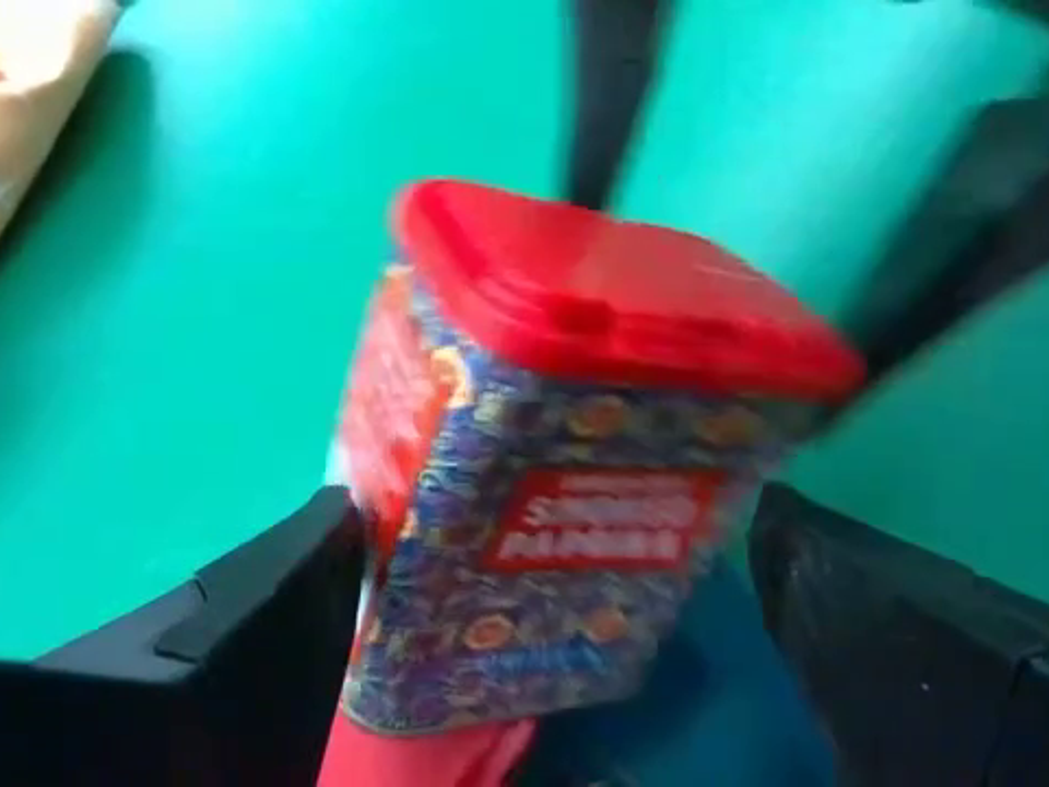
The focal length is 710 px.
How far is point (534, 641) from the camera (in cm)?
11.1
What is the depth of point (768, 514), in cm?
9.8
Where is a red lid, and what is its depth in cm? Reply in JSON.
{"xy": [602, 298], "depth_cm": 8.4}
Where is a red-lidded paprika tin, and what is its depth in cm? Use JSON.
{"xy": [597, 372], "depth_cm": 8.3}
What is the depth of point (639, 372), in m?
0.085
